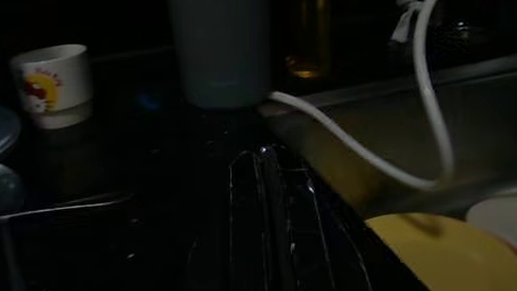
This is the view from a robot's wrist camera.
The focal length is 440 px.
Measured side to side, is the small white mug larger than 10 cm? Write 1 for yes and 0 for no. Answer: 0
what depth is the small white mug at
Give it in cm. Answer: About 46.2 cm
